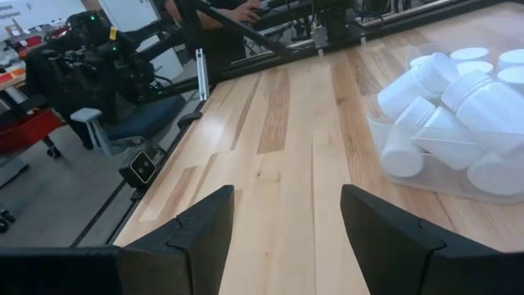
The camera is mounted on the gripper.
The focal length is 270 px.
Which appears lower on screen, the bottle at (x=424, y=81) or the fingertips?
the fingertips
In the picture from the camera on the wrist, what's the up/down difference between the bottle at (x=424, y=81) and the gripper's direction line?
26mm up
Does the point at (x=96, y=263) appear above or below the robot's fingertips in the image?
below
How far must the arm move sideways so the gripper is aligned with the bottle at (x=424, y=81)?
151mm to the right
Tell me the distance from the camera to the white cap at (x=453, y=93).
235mm
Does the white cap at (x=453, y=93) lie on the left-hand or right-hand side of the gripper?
right
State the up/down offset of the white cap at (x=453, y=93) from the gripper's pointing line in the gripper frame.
19mm up
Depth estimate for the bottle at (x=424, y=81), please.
265mm
